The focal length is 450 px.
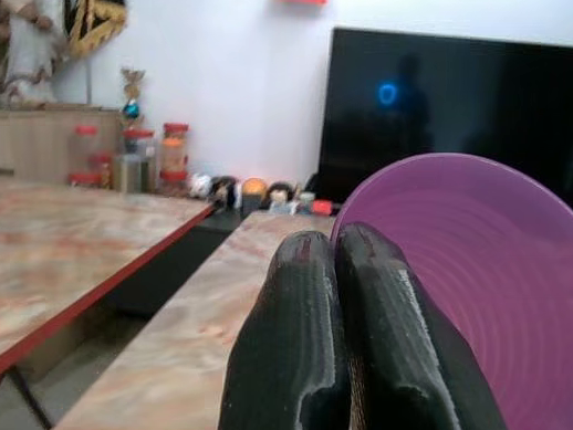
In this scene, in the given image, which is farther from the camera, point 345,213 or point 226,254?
point 226,254

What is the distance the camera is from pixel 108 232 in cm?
83.6

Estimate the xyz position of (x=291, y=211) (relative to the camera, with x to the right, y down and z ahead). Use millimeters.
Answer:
(17, -11, 1476)

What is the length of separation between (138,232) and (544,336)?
80.6cm

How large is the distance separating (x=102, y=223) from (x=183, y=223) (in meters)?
0.154

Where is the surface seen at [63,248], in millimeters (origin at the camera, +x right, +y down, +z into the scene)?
(-373, 56, 750)

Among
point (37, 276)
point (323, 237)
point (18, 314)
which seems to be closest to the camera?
point (323, 237)

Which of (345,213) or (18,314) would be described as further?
(18,314)

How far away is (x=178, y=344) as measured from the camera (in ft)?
1.563

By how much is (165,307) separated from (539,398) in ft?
1.632

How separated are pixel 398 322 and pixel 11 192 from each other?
119.1 cm

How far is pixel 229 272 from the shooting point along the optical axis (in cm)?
68.4

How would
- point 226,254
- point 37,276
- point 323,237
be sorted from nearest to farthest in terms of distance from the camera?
point 323,237 → point 37,276 → point 226,254

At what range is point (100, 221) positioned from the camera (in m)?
0.893

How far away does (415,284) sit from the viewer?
2.78 inches

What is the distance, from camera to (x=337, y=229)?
106 mm

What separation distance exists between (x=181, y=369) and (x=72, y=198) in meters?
0.758

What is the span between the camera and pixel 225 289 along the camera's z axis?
0.620m

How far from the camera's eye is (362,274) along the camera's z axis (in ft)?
0.243

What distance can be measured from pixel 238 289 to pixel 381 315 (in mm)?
571

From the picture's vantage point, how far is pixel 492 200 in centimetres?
13.0

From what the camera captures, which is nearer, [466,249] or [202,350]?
[466,249]

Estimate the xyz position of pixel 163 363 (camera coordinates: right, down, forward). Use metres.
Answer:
(-0.122, 0.147, 0.442)
